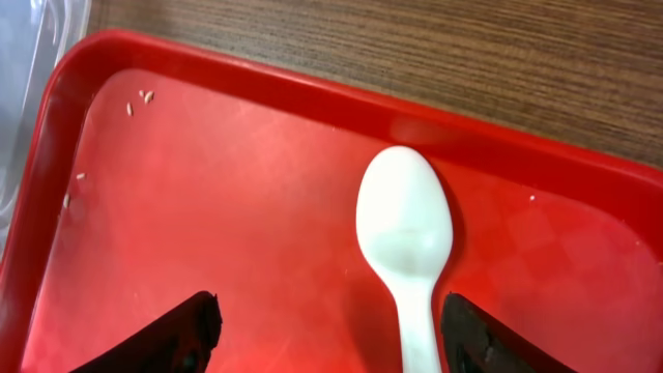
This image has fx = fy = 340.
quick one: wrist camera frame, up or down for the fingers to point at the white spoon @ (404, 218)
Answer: up
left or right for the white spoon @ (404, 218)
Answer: right
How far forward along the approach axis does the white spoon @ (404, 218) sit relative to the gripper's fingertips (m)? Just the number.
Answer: 0.034
